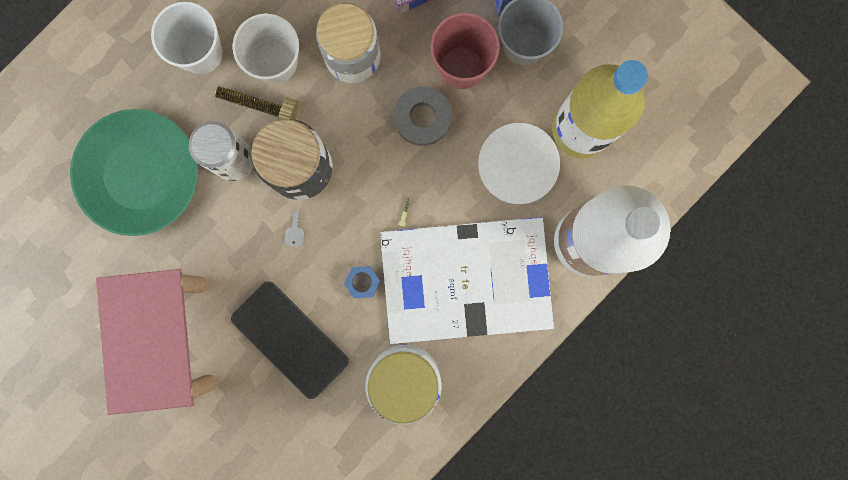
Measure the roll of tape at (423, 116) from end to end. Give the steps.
Actual span ~ 7.4 cm
Edge pixels: (423, 86), (423, 145)
Span in pixels = 145 - 86 = 59 px
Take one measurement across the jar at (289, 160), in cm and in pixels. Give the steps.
Actual span ~ 7.8 cm
Edge pixels: (267, 184), (316, 134)
Span in pixels = sqrt((316 - 267)**2 + (184 - 134)**2) = 70 px
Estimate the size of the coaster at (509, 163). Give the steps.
Actual span ~ 10.1 cm
Edge pixels: (478, 163), (559, 163)
Span in pixels = 559 - 478 = 81 px
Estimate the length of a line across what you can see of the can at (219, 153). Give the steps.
Actual span ~ 5.0 cm
Edge pixels: (207, 168), (236, 134)
Span in pixels = sqrt((236 - 207)**2 + (168 - 134)**2) = 45 px
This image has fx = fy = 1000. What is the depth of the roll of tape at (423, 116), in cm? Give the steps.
Distance = focal length * actual span / span in pixels = 1000 * 7.4 / 59 = 125.4 cm
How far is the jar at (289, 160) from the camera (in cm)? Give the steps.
Distance = focal length * actual span / span in pixels = 1000 * 7.8 / 70 = 111.4 cm
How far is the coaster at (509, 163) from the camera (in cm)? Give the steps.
Distance = focal length * actual span / span in pixels = 1000 * 10.1 / 81 = 124.7 cm
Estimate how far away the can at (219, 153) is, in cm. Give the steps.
Distance = focal length * actual span / span in pixels = 1000 * 5.0 / 45 = 111.1 cm
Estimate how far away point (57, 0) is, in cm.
214.5
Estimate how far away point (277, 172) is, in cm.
111.5
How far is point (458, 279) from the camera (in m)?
1.229
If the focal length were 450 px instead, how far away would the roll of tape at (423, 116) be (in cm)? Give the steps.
Distance = focal length * actual span / span in pixels = 450 * 7.4 / 59 = 56.4 cm
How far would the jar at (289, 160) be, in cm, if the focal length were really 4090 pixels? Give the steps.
Distance = focal length * actual span / span in pixels = 4090 * 7.8 / 70 = 455.7 cm
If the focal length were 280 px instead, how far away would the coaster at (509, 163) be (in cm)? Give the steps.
Distance = focal length * actual span / span in pixels = 280 * 10.1 / 81 = 34.9 cm
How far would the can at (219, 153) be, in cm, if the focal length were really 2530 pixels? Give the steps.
Distance = focal length * actual span / span in pixels = 2530 * 5.0 / 45 = 281.1 cm
